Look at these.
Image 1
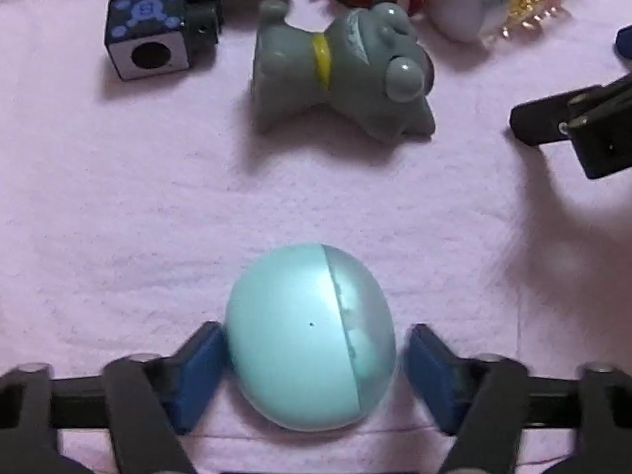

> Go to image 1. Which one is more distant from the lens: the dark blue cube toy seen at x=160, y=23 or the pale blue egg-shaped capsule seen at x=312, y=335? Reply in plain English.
It would be the dark blue cube toy.
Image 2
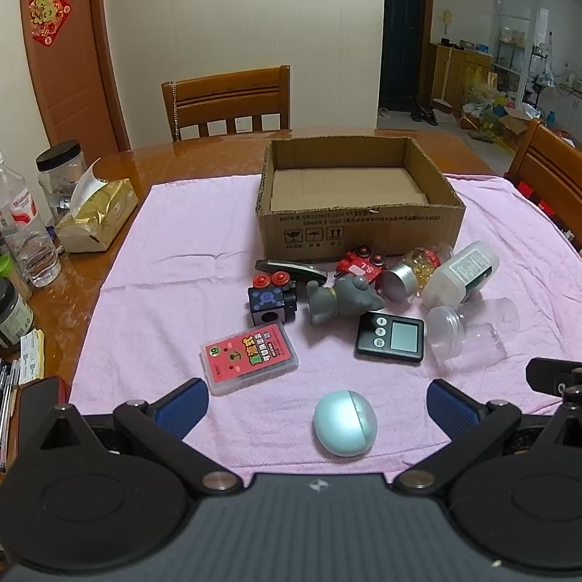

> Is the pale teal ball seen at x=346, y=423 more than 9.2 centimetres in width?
No
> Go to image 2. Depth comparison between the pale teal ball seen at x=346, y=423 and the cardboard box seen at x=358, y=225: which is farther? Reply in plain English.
The cardboard box is the farther one.
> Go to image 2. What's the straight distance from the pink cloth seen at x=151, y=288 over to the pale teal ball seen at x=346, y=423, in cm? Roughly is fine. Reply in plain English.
I'd say 29 centimetres.
